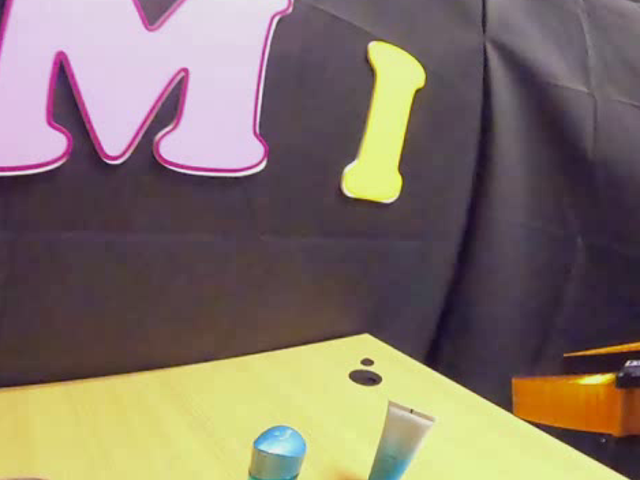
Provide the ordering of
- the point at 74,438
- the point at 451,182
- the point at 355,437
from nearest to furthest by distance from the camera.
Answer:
the point at 74,438
the point at 355,437
the point at 451,182

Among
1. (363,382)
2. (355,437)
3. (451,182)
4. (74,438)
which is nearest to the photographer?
(74,438)

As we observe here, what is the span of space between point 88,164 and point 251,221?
0.778ft

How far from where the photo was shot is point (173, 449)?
42.5 cm

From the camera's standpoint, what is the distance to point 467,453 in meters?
0.515

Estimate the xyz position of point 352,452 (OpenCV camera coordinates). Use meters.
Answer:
(0.054, 0.295, 0.487)

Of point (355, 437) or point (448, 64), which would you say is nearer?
point (355, 437)

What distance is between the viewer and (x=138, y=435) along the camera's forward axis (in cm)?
43.1

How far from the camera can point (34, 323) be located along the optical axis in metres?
0.427

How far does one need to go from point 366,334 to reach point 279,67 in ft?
1.914

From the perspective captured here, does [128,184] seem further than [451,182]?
No

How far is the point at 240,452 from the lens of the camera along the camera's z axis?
44.8cm

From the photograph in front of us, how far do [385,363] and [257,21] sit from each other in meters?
0.645

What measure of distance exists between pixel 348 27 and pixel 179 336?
1.878 ft

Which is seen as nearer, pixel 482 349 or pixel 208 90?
pixel 208 90

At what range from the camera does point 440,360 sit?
3.285ft

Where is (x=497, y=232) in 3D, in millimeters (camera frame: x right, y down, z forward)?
(401, -31, 928)

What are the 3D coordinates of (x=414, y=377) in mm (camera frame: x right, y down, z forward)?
(175, 264, 725)

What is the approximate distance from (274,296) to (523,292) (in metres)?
0.597

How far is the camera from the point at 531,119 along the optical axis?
882 millimetres

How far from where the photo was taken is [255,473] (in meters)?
0.270

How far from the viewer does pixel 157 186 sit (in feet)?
1.571

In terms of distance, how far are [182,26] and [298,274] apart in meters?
0.434
